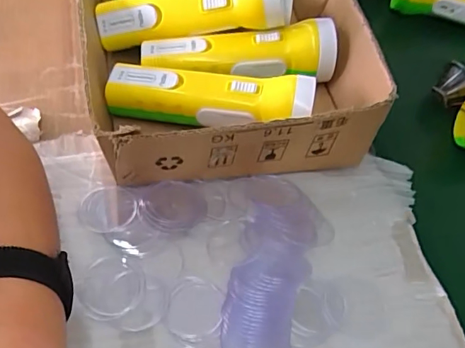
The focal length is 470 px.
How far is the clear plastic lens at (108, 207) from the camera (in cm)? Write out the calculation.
Edges: (78, 210), (138, 210)
True size ≈ 4.6 cm
Size in the image = 138 − 78 = 60 px
Distance from the camera = focal length × true size / size in the image = 470 × 4.6 / 60 = 36.0 cm
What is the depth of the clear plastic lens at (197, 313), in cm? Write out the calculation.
Edges: (193, 276), (193, 342)
True size ≈ 4.5 cm
Size in the image = 342 − 276 = 66 px
Distance from the camera = focal length × true size / size in the image = 470 × 4.5 / 66 = 32.0 cm
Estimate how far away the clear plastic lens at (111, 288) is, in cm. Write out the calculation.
Edges: (76, 288), (145, 288)
True size ≈ 4.8 cm
Size in the image = 145 − 76 = 69 px
Distance from the camera = focal length × true size / size in the image = 470 × 4.8 / 69 = 32.7 cm
